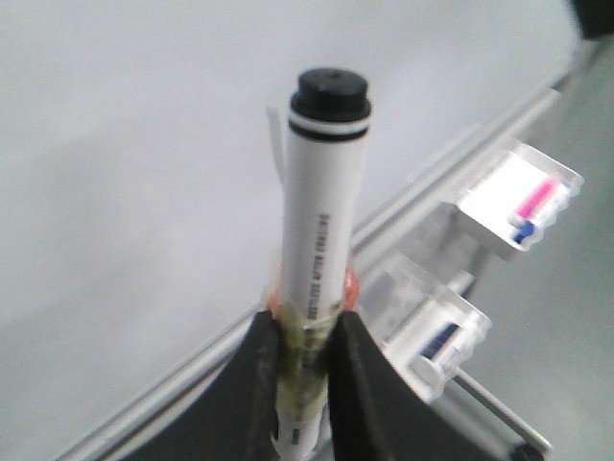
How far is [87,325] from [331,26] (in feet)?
0.51

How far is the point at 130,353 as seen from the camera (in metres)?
0.22

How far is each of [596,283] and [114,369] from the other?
5.040ft

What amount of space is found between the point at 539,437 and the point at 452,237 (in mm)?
662

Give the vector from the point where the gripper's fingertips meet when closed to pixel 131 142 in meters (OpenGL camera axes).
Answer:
(-0.057, 0.056, -0.040)

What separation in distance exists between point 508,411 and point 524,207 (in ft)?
2.23

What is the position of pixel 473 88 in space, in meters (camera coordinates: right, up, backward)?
(0.129, 0.095, -0.371)

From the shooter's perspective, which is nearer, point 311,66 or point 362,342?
point 362,342

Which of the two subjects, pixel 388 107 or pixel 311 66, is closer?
pixel 311 66

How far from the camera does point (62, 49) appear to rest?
12.5 cm

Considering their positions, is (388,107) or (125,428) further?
(388,107)

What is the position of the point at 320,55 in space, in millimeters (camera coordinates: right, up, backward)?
(6, 68, -206)

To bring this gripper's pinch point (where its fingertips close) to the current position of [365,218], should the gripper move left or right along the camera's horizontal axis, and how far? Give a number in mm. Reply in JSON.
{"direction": "right", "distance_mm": 43}

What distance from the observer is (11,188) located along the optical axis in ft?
0.44

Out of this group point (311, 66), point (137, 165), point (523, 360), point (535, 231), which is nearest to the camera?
point (137, 165)

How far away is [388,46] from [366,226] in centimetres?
15.0

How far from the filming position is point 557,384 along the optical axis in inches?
46.67

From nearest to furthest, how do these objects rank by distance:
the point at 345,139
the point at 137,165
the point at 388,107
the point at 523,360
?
the point at 345,139
the point at 137,165
the point at 388,107
the point at 523,360

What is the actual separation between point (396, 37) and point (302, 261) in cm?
18.8

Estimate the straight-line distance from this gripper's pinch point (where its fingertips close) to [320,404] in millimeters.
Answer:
17

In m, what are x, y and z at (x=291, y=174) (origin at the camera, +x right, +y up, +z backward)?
(-0.003, 0.007, -0.087)

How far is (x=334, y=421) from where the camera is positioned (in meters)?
0.10

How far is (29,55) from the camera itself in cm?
11.9

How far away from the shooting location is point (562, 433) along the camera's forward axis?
1099mm

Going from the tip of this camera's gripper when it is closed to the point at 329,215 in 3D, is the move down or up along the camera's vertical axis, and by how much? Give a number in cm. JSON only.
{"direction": "up", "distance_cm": 3.2}

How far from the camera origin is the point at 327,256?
9.3cm

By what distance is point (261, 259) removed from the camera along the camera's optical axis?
0.861 feet
